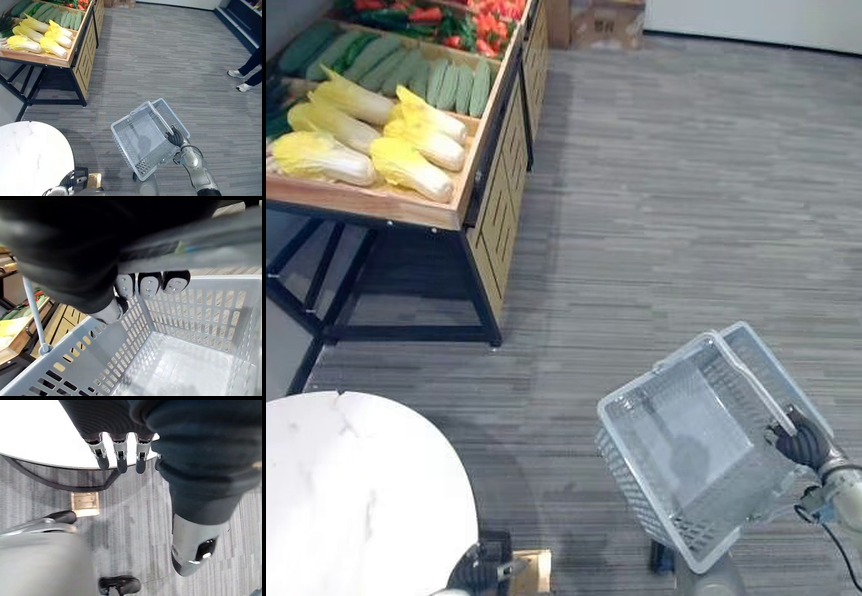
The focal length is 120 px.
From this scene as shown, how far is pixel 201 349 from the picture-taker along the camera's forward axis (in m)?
0.302

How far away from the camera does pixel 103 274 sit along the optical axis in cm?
6.2

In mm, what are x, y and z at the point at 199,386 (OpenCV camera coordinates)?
(146, 169, 249)

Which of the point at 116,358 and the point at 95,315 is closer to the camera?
the point at 95,315

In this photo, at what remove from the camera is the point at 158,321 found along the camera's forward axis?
353 mm

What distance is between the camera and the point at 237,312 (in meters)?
0.211

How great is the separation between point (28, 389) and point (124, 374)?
8.34 inches

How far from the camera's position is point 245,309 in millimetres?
198

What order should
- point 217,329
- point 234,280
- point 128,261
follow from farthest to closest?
point 217,329 → point 234,280 → point 128,261

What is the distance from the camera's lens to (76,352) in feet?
0.703

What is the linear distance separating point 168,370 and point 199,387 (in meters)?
0.067

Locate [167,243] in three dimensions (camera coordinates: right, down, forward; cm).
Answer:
(1.7, -2.6, 5.4)

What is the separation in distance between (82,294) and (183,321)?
0.284 meters

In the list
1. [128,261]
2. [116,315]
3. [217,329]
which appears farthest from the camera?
[217,329]

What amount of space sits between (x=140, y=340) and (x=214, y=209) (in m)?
0.342

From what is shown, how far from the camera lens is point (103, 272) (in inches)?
2.42

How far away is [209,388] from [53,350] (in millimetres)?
294

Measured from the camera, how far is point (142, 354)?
0.345 metres

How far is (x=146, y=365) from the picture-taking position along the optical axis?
1.047 feet

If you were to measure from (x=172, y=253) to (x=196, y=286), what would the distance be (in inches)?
7.96

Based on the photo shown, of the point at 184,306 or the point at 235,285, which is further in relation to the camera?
the point at 184,306

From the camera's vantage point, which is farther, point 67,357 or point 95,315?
point 67,357

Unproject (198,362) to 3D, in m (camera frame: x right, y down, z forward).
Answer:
(0.162, 0.138, 0.282)
